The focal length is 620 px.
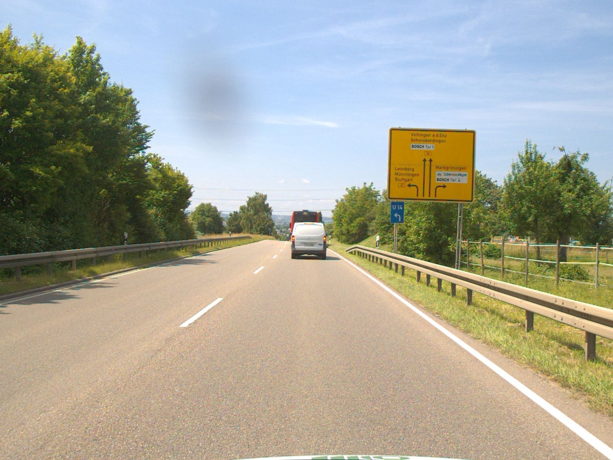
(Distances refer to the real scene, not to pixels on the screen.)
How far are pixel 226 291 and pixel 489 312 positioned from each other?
21.8 ft

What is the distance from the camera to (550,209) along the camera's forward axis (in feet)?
94.1

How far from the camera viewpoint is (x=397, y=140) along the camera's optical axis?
87.7 feet

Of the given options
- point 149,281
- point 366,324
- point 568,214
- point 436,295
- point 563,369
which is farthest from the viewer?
point 568,214

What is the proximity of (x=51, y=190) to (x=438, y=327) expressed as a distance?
1728 centimetres

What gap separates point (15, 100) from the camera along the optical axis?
73.5ft

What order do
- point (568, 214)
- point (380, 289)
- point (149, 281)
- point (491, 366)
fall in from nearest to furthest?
1. point (491, 366)
2. point (380, 289)
3. point (149, 281)
4. point (568, 214)

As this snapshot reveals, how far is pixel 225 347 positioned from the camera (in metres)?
8.14

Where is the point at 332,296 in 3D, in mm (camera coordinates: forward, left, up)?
(14386, -611, -1471)

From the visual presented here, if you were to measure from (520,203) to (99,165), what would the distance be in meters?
19.5

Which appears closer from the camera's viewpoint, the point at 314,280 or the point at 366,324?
the point at 366,324

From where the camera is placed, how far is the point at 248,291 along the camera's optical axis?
15.2m

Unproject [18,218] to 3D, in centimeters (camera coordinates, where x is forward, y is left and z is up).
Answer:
(2166, 990, 38)

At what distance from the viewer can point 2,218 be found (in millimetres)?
21305

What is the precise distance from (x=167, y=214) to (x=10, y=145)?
22479mm

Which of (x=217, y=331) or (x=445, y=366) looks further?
(x=217, y=331)

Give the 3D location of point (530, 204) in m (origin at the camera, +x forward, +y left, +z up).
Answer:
(29.46, -10.81, 1.19)

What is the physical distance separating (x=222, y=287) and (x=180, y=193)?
34.1 meters

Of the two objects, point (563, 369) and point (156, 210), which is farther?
point (156, 210)

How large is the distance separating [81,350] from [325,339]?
3.25 metres

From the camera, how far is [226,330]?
31.1 ft

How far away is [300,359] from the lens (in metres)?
7.36

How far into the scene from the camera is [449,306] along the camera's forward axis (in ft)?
37.7
